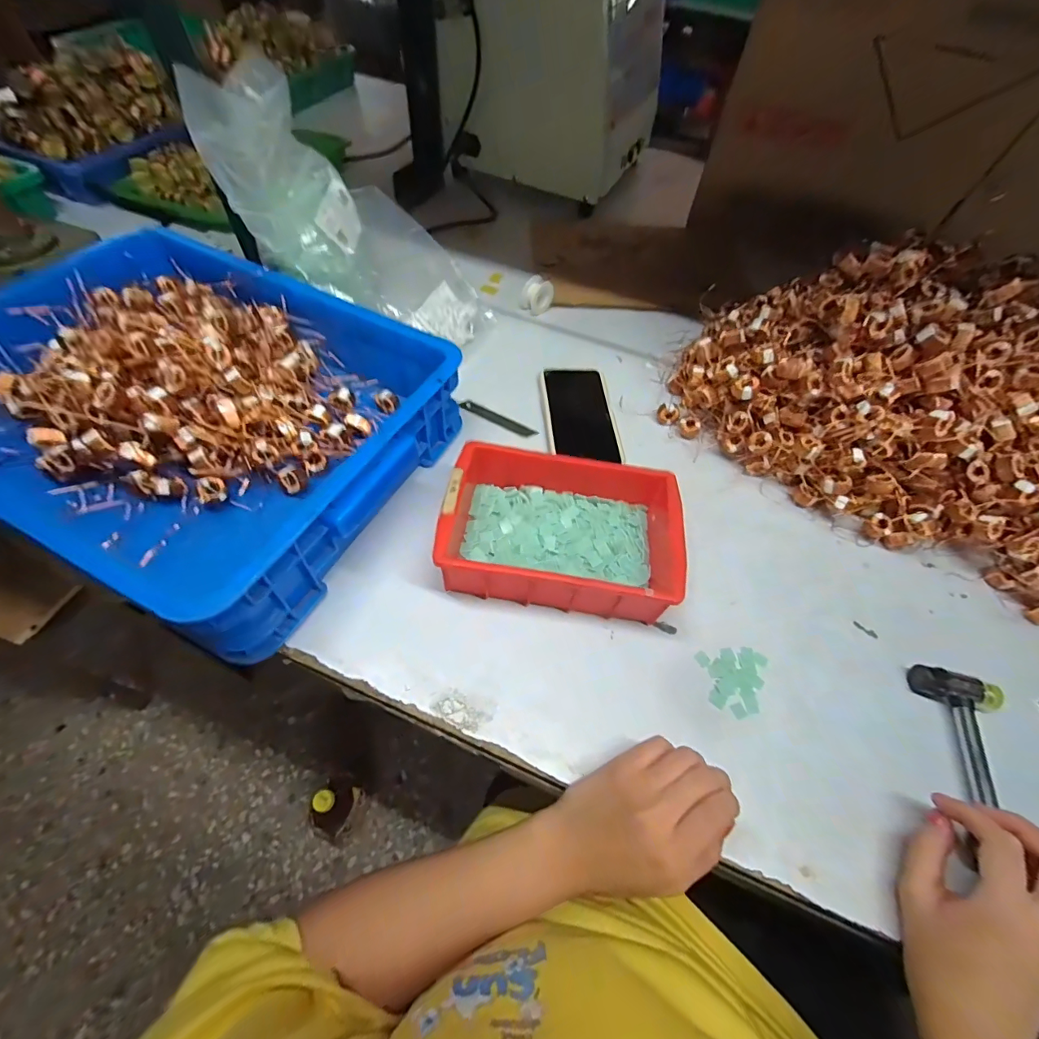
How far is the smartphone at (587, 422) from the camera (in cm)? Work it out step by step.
Edge pixels: (583, 369), (583, 459)
True span parallel to the image plane ~ 10.6 cm
Span in pixels = 459 - 369 = 90 px
Focal length ~ 460 px
Distance = focal length * true span / span in pixels = 460 * 10.6 / 90 = 54.2 cm
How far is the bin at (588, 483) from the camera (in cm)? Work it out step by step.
Edge pixels: (437, 518), (687, 557)
True span parallel to the image plane ~ 23.0 cm
Span in pixels = sqrt((687 - 437)**2 + (557 - 518)**2) = 253 px
Distance = focal length * true span / span in pixels = 460 * 23.0 / 253 = 41.8 cm
